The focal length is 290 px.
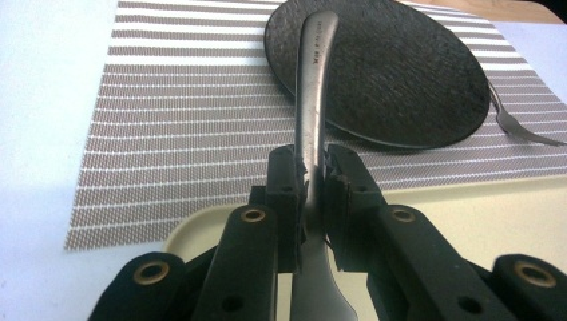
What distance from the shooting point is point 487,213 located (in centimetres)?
21.2

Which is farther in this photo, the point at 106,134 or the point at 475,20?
the point at 475,20

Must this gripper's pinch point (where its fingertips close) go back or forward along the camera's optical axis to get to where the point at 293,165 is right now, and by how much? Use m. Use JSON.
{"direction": "back", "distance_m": 0.022}

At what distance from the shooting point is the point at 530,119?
0.28m

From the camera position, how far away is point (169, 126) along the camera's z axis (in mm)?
210

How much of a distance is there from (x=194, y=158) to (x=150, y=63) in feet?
0.34

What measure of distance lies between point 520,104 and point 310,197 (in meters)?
0.32

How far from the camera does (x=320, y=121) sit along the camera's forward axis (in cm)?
10.0

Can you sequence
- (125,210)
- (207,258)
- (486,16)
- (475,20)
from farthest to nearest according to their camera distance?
(486,16) > (475,20) > (125,210) > (207,258)

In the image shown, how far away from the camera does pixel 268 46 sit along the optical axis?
241mm

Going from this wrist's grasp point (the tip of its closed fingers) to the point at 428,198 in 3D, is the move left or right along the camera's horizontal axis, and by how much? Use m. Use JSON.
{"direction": "right", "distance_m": 0.093}

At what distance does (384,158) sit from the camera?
227mm

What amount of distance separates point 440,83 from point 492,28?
0.19m

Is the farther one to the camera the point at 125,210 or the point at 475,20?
the point at 475,20

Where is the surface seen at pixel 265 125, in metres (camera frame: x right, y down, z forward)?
(-0.013, -0.027, 0.225)

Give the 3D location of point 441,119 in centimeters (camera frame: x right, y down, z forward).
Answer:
(13.3, -3.4, 24.0)

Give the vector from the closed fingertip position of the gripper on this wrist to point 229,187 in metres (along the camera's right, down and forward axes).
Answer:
(-0.046, 0.011, 0.080)

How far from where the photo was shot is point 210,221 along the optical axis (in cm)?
17.0

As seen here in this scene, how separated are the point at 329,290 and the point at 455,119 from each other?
0.705ft

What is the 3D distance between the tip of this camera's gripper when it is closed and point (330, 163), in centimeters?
1.8

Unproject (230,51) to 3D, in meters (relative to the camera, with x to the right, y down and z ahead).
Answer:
(-0.048, -0.100, 0.265)

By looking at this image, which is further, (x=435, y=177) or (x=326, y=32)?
(x=435, y=177)

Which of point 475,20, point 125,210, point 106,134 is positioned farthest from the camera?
point 475,20

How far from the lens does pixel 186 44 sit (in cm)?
26.0

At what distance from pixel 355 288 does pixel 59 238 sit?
170 millimetres

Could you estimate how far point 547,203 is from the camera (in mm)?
227

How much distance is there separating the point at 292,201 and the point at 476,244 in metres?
0.18
